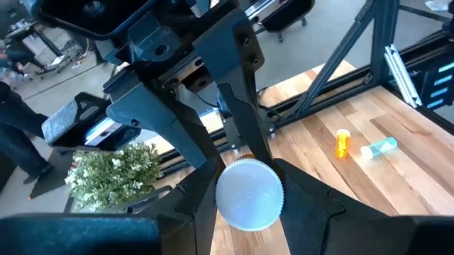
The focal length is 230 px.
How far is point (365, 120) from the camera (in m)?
0.536
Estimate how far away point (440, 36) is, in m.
0.598
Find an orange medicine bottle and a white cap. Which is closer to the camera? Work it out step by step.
Orange medicine bottle: pixel (342, 134), depth ≈ 50.3 cm
White cap: pixel (250, 190), depth ≈ 8.8 cm
Compare the depths: 8.8 < 50.3
Answer: white cap
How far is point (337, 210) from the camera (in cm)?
6.2
